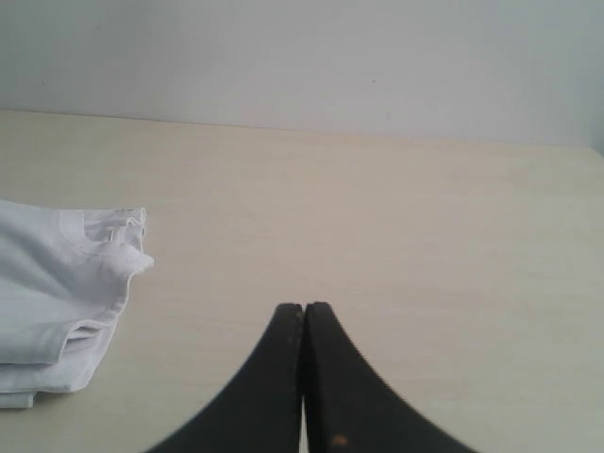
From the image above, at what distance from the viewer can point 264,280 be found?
403 mm

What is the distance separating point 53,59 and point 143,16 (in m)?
0.149

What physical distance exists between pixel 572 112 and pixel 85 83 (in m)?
0.672

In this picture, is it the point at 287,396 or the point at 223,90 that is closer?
the point at 287,396

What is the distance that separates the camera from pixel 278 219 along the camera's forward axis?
0.485 m

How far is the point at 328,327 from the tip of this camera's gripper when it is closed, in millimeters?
21

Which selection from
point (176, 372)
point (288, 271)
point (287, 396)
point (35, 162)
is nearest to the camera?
point (287, 396)

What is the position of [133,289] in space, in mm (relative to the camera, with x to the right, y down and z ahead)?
(-137, 66, 384)

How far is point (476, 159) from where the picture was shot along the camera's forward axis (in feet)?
2.074

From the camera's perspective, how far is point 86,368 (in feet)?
1.023

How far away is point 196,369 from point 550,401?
242 mm

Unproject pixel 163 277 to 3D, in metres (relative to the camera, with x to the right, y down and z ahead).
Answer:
(-0.116, 0.059, 0.398)

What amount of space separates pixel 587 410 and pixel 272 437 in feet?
1.100

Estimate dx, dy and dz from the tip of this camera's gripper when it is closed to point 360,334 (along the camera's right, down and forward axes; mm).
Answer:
(44, 63, 238)

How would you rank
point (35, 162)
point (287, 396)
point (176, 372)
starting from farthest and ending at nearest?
point (35, 162) > point (176, 372) > point (287, 396)

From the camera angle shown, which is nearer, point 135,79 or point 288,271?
point 288,271

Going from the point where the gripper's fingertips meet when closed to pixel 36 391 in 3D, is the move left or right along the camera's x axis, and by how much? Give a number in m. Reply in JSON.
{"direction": "left", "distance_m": 0.164}

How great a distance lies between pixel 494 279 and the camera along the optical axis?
1.388 feet

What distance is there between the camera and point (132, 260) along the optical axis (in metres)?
0.357

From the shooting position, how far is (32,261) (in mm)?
362

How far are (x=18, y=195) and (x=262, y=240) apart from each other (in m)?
0.264

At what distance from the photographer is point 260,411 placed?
0.071 m

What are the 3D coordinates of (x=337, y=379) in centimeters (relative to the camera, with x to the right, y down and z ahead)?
(0.6, 3.0, 8.1)

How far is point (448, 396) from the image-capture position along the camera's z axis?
0.317 meters

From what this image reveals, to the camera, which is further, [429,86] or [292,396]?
[429,86]

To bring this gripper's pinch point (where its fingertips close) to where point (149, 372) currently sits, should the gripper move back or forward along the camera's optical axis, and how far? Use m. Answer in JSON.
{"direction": "forward", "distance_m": 0.199}

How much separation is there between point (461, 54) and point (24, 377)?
573 mm
